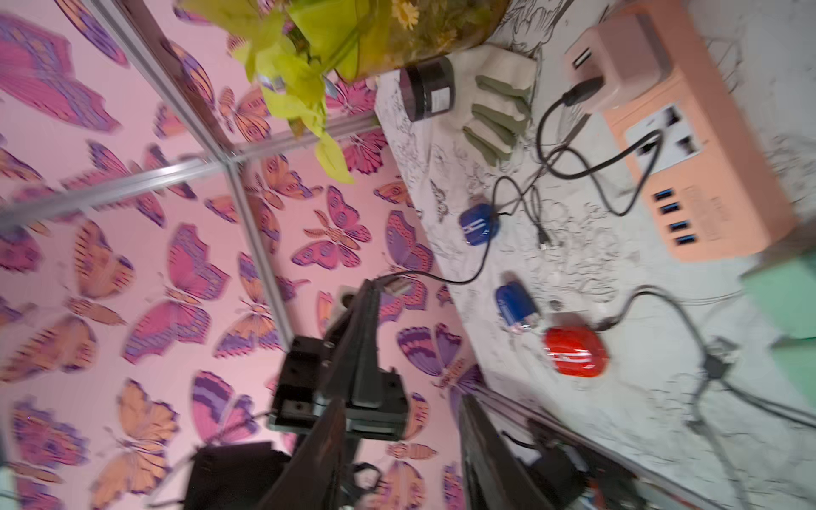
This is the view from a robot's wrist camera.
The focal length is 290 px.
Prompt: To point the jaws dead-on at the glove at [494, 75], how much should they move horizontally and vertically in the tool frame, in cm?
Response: 10.1 cm to the right, 10.8 cm up

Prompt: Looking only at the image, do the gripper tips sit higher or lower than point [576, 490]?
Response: higher

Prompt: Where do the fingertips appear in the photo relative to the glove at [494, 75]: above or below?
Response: below

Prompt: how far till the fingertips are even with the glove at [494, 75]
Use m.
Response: 0.303 m

